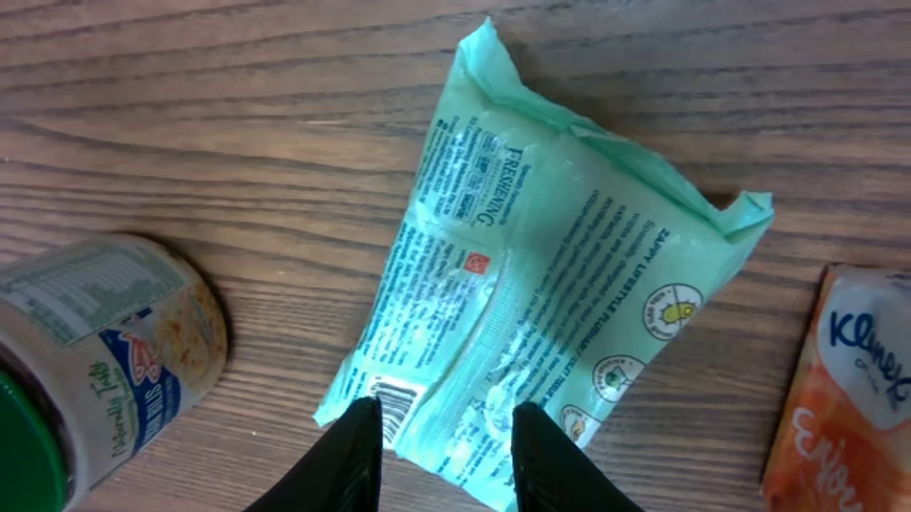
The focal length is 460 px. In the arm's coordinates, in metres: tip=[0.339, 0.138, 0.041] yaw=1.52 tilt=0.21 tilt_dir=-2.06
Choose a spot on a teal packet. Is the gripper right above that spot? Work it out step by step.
Teal packet: pixel (564, 253)
Spot straight below the gripper: (472, 347)
Offset right in the picture ≈ 0.022 m
Offset up in the picture ≈ 0.027 m
Picture right, in the arm's axes = (cos(yaw), sin(yaw)) = (cos(1.52), sin(1.52)) = (0.051, 0.999)
Picture up, in the arm's axes = (-sin(yaw), cos(yaw)) = (-0.999, 0.051)
Move = offset right × picture right + offset up × picture up = 0.022 × (0.051, 0.999) + 0.027 × (-0.999, 0.051) = (-0.026, 0.023) m
Target = tip + move = (0.339, 0.138) + (-0.026, 0.023) = (0.313, 0.161) m
Length of the move = √((-0.026)² + 0.023²) = 0.035 m
Lined up (within 0.02 m)? 0.035 ≥ 0.02, so no
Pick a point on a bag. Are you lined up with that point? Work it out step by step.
Bag: pixel (840, 461)
Spot straight below the gripper: (472, 347)
Offset right in the picture ≈ 0.086 m
Offset up in the picture ≈ -0.014 m
Picture right, in the arm's axes = (cos(yaw), sin(yaw)) = (cos(1.52), sin(1.52)) = (0.051, 0.999)
Picture up, in the arm's axes = (-sin(yaw), cos(yaw)) = (-0.999, 0.051)
Move = offset right × picture right + offset up × picture up = 0.086 × (0.051, 0.999) + (-0.014) × (-0.999, 0.051) = (0.018, 0.085) m
Target = tip + move = (0.339, 0.138) + (0.018, 0.085) = (0.357, 0.223) m
Length of the move = √(0.018² + 0.085²) = 0.087 m
Lined up (within 0.02 m)? 0.087 ≥ 0.02, so no
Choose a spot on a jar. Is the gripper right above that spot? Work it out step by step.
Jar: pixel (116, 334)
Spot straight below the gripper: (472, 347)
Offset right in the picture ≈ -0.093 m
Offset up in the picture ≈ 0.002 m
Picture right, in the arm's axes = (cos(yaw), sin(yaw)) = (cos(1.52), sin(1.52)) = (0.051, 0.999)
Picture up, in the arm's axes = (-sin(yaw), cos(yaw)) = (-0.999, 0.051)
Move = offset right × picture right + offset up × picture up = -0.093 × (0.051, 0.999) + 0.002 × (-0.999, 0.051) = (-0.007, -0.093) m
Target = tip + move = (0.339, 0.138) + (-0.007, -0.093) = (0.332, 0.045) m
Length of the move = √((-0.007)² + (-0.093)²) = 0.093 m
Lined up (within 0.02 m)? 0.093 ≥ 0.02, so no
